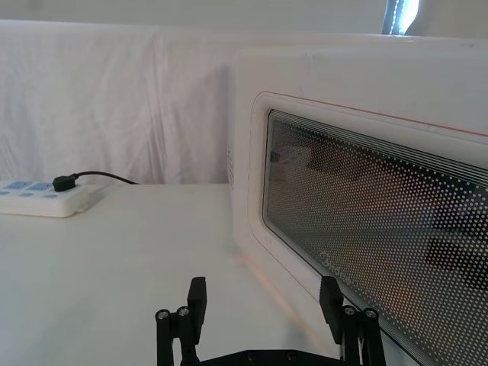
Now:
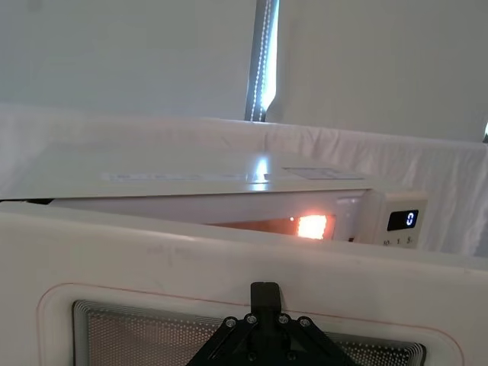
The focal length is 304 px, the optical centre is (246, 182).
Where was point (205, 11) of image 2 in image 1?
out of view
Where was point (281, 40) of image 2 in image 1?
out of view
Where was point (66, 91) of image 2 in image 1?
[226, 26]
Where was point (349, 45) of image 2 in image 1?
out of view
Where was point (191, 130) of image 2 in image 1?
[335, 44]
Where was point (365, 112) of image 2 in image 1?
out of view
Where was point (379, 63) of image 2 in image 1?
out of view
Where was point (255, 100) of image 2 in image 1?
[393, 22]
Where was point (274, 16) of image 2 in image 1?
out of view
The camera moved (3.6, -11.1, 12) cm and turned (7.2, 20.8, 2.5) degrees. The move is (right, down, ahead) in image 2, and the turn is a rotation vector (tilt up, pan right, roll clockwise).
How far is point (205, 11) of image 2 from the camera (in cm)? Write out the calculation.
Same point in image 1: out of view, so can't triangulate
Estimated depth ≈ 74.5 cm
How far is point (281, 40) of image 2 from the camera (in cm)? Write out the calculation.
Same point in image 1: out of view, so can't triangulate
Estimated depth ≈ 81.7 cm
